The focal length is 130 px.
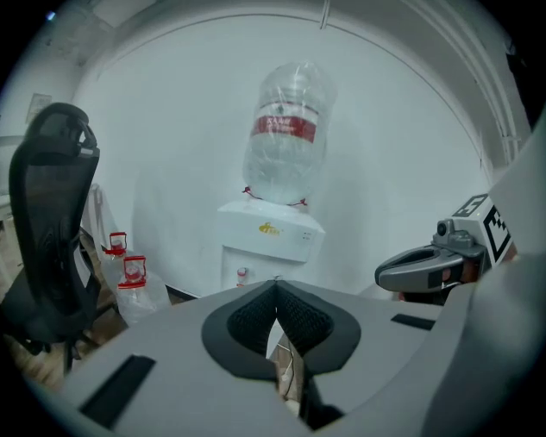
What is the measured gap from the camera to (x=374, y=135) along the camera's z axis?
1.642 ft

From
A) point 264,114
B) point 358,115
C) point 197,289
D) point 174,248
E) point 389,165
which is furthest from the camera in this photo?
point 197,289

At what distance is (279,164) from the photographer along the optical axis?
330 mm

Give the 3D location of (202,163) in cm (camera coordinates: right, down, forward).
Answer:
(-33.5, -26.2, 54.7)

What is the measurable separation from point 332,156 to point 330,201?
8.35 inches

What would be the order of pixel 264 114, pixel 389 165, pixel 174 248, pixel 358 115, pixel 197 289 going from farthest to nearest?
pixel 197 289
pixel 174 248
pixel 389 165
pixel 358 115
pixel 264 114

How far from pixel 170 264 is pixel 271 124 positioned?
94.4 centimetres

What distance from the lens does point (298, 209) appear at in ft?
1.394

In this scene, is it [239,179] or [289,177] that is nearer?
[289,177]

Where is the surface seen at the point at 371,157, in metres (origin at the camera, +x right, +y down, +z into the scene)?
(0.497, -0.311, 0.531)

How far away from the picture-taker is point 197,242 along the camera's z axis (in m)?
0.649

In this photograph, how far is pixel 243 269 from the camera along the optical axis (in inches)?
13.41

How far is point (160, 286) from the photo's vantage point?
44.4 cm

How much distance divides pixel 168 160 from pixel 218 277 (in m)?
0.638

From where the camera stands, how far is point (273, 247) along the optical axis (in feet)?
1.101

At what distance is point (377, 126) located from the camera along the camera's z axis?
1.592ft

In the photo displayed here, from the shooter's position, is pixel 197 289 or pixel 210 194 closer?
pixel 210 194

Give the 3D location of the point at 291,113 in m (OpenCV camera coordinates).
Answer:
(0.050, -0.278, 0.286)

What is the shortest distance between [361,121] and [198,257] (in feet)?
3.740

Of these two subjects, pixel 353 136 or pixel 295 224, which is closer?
pixel 295 224

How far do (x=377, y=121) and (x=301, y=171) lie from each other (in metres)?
0.618

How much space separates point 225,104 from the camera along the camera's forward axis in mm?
476

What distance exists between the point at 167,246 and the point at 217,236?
603 mm
